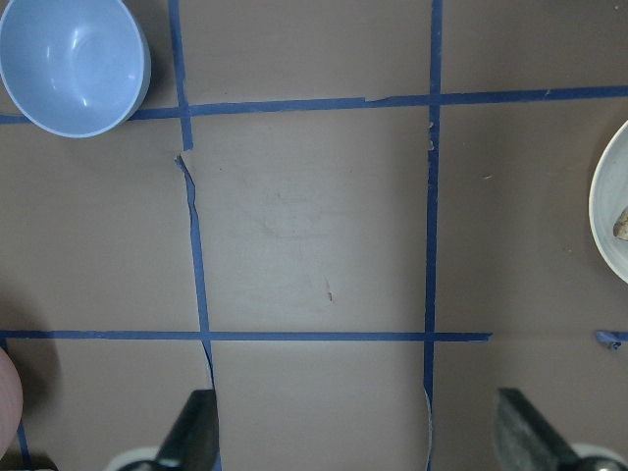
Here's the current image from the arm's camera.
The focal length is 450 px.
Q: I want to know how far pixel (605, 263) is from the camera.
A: About 443mm
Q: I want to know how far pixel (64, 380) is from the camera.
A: About 525mm
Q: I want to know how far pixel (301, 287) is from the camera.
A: About 476mm
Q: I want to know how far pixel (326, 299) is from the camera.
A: About 476mm
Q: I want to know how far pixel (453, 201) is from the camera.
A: About 442mm
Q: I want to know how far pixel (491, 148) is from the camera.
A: About 428mm
